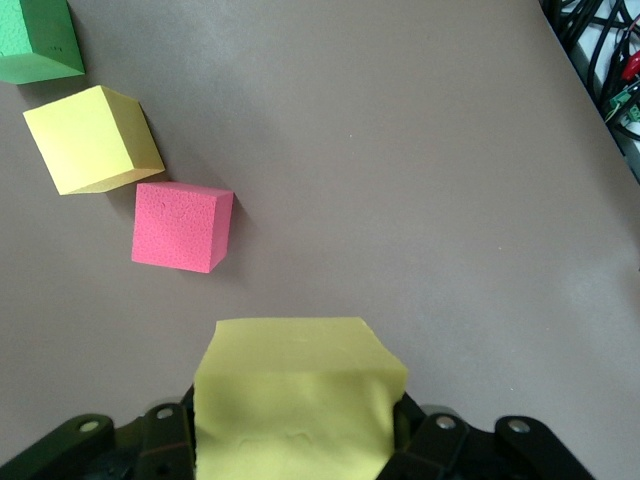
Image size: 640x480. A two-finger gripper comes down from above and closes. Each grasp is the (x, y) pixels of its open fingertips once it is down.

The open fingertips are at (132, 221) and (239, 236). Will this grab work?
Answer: Yes

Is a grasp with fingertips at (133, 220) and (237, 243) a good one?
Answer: Yes

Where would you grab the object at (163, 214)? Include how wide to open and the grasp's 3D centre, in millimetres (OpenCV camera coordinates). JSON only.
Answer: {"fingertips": [[133, 213], [240, 234]], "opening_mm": 89, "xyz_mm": [-112, -17, 320]}

